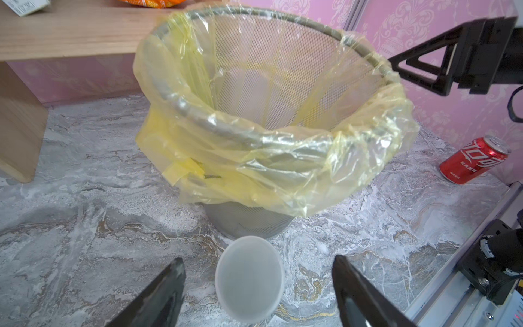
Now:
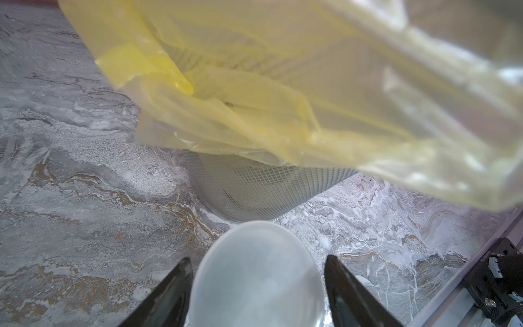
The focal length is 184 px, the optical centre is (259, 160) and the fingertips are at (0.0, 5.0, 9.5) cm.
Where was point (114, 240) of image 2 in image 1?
[159, 269]
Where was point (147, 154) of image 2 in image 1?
[173, 200]
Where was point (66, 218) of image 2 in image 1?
[124, 258]
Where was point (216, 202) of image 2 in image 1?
[229, 229]
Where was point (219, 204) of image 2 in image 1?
[232, 230]
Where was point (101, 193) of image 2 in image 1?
[144, 236]
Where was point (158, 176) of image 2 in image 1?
[183, 215]
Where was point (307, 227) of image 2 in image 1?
[306, 238]
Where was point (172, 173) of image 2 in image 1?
[193, 212]
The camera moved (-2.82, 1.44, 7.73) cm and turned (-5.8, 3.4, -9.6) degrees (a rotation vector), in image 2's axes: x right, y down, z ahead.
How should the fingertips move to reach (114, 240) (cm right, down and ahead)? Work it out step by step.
Match in image 1: (159, 269)
Lens distortion: small, but non-square pixels can throw off triangulation
Depth ≈ 21.3 cm
Right of the camera ≈ -16.8 cm
Down from the camera ≈ 8.7 cm
From the fingertips = (right, down, depth) - fingertips = (-16.8, 8.7, 21.3) - (0.0, 5.0, 9.5) = (-16.8, 3.7, 11.8) cm
Between the fingers? no
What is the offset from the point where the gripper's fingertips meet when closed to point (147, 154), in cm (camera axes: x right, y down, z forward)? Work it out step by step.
Match in image 1: (173, 200)
Lens distortion: small, but non-square pixels can throw off triangulation
Depth ≈ 27.3 cm
Right of the camera = (x - centre x) · depth / focal length = (147 - 259) · 27.3 / 184 = -16.6 cm
Down from the camera = (y - centre y) · depth / focal length = (154 - 160) · 27.3 / 184 = -0.9 cm
From the fingertips = (right, down, depth) - fingertips = (-16.6, -0.9, 27.3) - (0.0, 5.0, 9.5) = (-16.6, -5.9, 17.8) cm
Between the fingers? no
